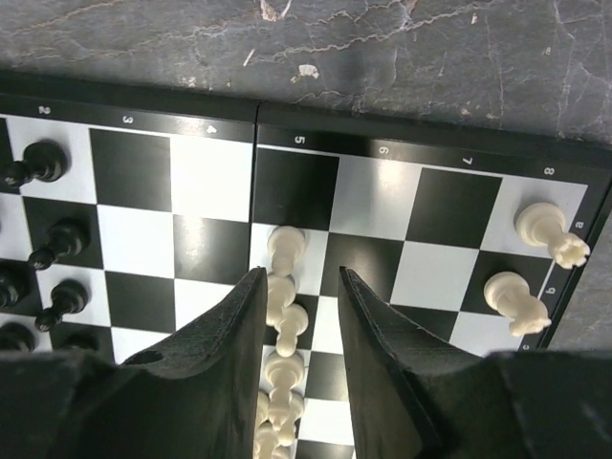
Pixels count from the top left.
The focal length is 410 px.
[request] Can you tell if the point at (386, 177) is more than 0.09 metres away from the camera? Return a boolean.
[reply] True
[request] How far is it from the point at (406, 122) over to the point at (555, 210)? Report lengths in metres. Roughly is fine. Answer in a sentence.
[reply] Measured in 3D, the distance from the point at (406, 122) to the point at (555, 210) is 0.07 metres.
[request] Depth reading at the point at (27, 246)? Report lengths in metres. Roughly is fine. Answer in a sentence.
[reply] Relative to the camera, the point at (27, 246) sits at a depth of 0.18 metres.
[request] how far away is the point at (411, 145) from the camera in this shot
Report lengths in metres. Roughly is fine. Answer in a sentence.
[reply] The distance between the lens and the point at (411, 145) is 0.15 metres.
